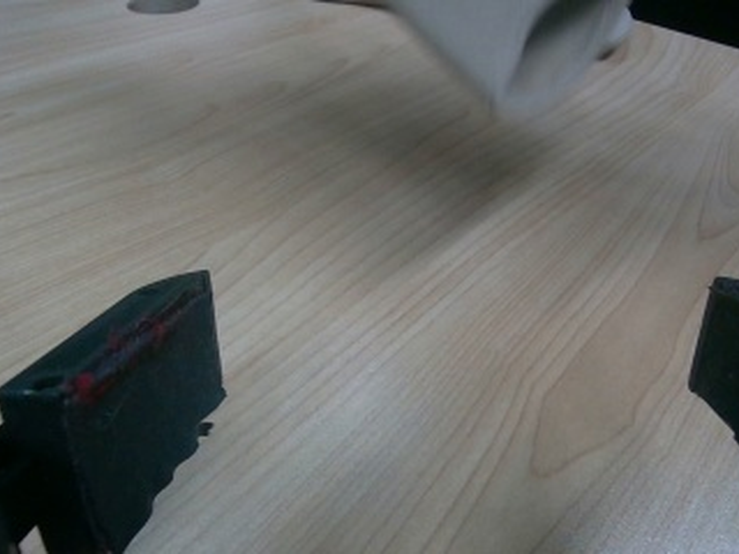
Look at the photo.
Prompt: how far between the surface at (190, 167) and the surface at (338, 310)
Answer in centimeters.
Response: about 10.7 centimeters

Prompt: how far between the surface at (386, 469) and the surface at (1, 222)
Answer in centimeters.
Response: about 17.2 centimeters

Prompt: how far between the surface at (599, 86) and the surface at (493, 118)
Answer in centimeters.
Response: about 8.3 centimeters

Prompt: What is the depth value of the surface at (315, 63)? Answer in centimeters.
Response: about 30.6 centimeters

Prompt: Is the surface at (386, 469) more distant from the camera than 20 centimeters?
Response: no

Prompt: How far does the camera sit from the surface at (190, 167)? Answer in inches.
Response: about 8.8 inches

